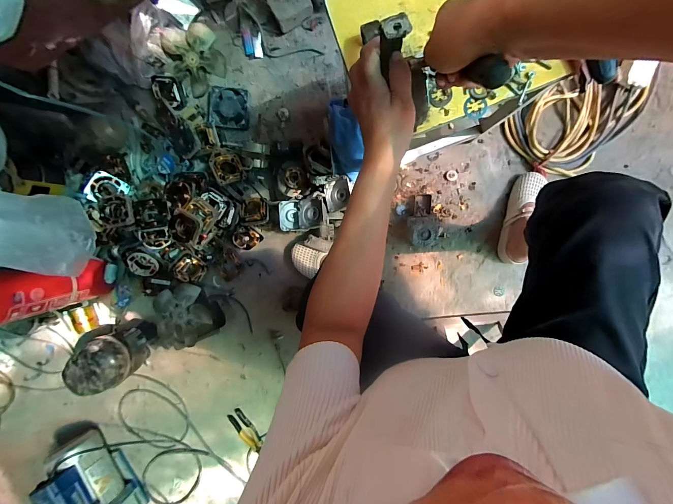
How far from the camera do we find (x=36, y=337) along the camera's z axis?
98.8cm

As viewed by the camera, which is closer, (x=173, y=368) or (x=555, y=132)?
(x=555, y=132)

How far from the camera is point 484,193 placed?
2.814ft

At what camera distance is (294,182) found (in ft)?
2.91

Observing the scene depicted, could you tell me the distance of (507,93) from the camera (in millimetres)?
420

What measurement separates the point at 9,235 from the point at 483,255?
0.99 meters

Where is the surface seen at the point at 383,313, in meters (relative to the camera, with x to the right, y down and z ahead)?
(0.139, 0.183, 0.884)

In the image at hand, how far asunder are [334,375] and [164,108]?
957mm

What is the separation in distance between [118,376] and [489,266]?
109.2 centimetres

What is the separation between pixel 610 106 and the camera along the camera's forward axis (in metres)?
0.79

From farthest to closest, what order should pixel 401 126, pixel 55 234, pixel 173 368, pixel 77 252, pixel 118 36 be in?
pixel 173 368, pixel 118 36, pixel 77 252, pixel 55 234, pixel 401 126

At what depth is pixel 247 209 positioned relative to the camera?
2.905 feet

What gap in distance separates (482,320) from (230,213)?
78.6cm

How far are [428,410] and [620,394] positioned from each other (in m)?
0.12

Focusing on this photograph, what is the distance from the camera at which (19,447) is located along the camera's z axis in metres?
1.03

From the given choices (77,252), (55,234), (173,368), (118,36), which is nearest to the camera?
(55,234)

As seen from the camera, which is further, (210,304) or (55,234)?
(210,304)

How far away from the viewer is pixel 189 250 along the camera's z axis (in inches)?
33.41

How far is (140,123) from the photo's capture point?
907mm

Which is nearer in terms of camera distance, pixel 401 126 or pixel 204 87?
pixel 401 126

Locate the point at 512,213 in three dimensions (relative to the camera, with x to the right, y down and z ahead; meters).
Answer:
(0.473, -0.103, 0.803)

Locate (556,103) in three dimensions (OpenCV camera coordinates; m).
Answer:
(0.596, -0.401, 0.809)

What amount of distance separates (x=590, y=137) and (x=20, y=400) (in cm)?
193.7
